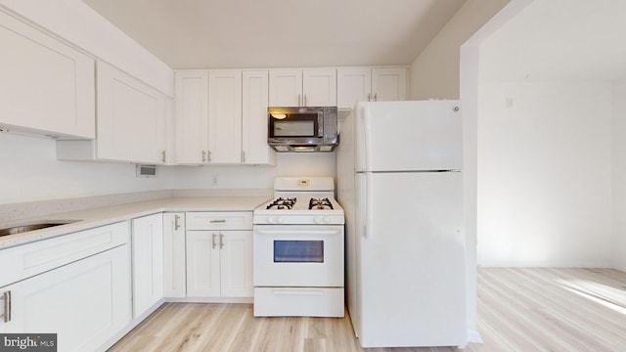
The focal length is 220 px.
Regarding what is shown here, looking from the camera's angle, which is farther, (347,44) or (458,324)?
(347,44)

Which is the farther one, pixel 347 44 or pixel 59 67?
pixel 347 44

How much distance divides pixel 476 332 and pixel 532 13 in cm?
243

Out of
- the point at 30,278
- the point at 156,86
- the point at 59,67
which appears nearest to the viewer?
the point at 30,278

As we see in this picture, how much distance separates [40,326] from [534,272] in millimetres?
4560

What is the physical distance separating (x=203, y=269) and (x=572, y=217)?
4.59m

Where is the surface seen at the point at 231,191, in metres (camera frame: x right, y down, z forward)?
(-1.04, 0.19, 2.82)

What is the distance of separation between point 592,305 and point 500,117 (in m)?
2.20

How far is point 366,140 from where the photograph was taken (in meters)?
1.45

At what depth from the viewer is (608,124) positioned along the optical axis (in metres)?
2.95

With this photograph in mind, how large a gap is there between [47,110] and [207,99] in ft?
4.34

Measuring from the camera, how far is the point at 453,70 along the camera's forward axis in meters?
1.70

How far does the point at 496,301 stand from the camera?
2182 millimetres

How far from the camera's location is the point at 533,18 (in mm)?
1727

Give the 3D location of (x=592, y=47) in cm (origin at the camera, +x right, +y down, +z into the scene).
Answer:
(273, -126, 217)

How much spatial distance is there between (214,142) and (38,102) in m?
1.31

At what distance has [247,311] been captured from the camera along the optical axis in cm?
199

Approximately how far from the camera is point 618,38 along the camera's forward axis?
6.63 ft

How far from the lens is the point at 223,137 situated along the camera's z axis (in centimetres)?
250

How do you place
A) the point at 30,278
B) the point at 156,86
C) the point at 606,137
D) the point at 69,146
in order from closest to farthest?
the point at 30,278
the point at 69,146
the point at 156,86
the point at 606,137

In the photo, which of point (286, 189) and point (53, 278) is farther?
point (286, 189)

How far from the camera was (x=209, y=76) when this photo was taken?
2.50 metres

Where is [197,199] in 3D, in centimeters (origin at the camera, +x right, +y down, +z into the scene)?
(-135, 28, 259)
